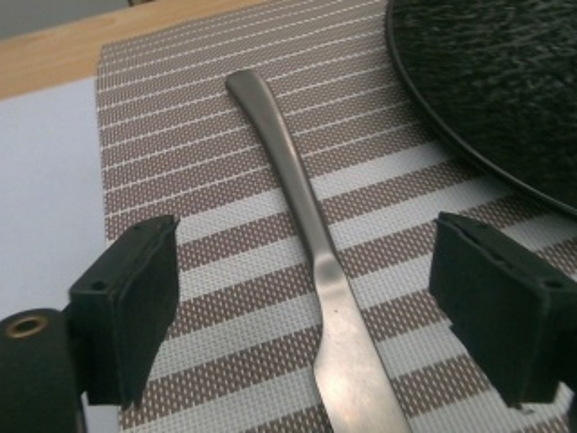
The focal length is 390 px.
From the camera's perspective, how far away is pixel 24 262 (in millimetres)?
146

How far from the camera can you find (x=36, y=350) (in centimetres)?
5.7

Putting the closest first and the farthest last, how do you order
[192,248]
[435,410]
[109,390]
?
[109,390] < [435,410] < [192,248]

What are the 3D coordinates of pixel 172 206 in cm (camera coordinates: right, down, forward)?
(-4.7, -0.4, 15.5)

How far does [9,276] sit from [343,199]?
0.13 meters

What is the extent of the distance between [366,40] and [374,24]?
0.048 ft

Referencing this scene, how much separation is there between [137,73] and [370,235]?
0.15 m

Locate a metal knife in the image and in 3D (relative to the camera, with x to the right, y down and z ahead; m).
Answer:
[307, 217], at (0.007, 0.000, 0.145)

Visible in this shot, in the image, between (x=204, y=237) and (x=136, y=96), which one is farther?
(x=136, y=96)

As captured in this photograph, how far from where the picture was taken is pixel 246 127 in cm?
17.6

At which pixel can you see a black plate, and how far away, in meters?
(532, 82), 0.165 meters

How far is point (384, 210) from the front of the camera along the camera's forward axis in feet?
0.49

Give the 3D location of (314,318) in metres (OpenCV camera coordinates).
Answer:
(0.008, 0.034, 0.130)

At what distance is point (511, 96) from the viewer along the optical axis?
158 mm

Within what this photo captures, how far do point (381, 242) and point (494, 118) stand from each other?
0.06m

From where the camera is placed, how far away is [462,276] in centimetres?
8.6

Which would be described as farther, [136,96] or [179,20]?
[179,20]

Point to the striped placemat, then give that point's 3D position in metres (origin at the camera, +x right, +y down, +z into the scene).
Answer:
(190,136), at (-0.045, -0.036, 0.175)

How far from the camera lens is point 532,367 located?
2.60 inches

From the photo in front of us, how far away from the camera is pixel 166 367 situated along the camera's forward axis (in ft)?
0.41
